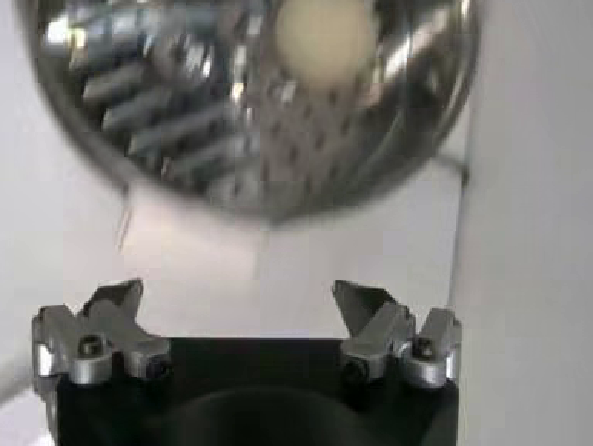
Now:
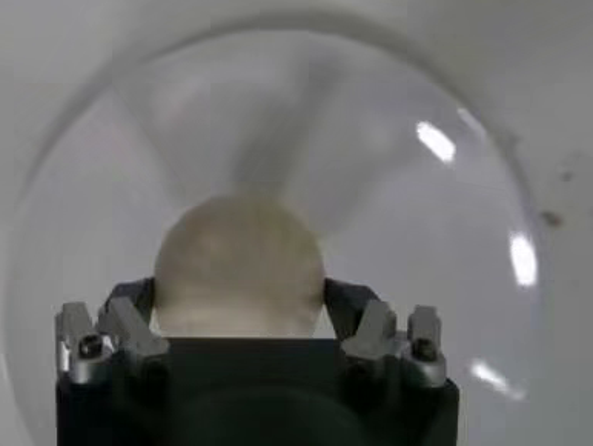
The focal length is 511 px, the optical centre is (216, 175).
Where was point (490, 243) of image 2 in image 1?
out of view
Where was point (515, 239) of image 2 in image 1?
out of view
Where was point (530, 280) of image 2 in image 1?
out of view
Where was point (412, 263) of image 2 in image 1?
out of view
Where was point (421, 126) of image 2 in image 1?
hidden
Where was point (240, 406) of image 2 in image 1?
on the gripper
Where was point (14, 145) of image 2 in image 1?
out of view
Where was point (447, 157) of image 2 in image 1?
hidden
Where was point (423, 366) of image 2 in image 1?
on the gripper
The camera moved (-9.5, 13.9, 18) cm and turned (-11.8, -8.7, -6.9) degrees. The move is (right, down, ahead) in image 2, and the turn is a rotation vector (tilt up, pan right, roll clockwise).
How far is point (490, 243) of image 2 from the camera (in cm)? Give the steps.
Same point in image 1: out of view, so can't triangulate
Depth by eye ≈ 31.0 cm
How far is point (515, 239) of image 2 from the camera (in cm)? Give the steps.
Same point in image 1: out of view, so can't triangulate
Depth by eye ≈ 30.4 cm
